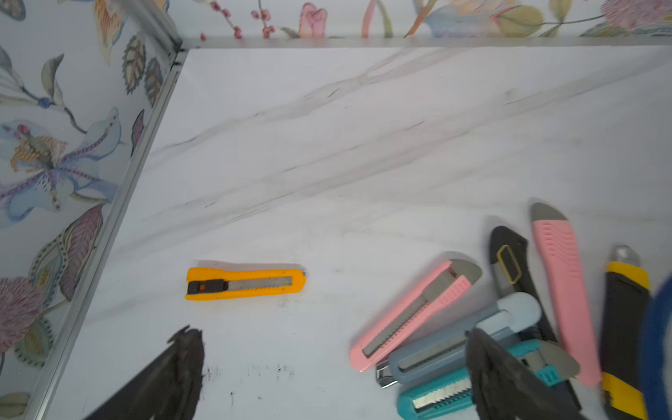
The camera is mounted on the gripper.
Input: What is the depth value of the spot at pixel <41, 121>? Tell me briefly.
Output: Approximately 13.1 in.
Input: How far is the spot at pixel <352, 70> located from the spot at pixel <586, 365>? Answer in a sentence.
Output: That's roughly 16.2 in.
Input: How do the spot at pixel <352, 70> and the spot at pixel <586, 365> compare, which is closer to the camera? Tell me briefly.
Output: Going with the spot at pixel <586, 365>.
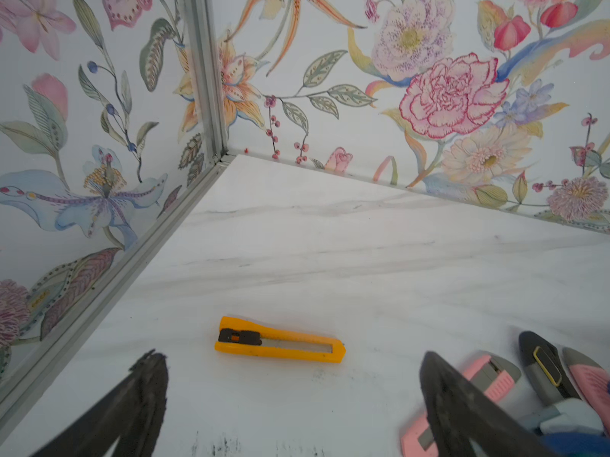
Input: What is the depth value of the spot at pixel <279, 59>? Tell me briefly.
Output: Approximately 18.1 in.
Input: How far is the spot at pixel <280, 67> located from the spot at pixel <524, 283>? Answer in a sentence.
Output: That's roughly 20.2 in.
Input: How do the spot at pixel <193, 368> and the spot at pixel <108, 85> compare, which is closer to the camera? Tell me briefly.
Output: Going with the spot at pixel <193, 368>.
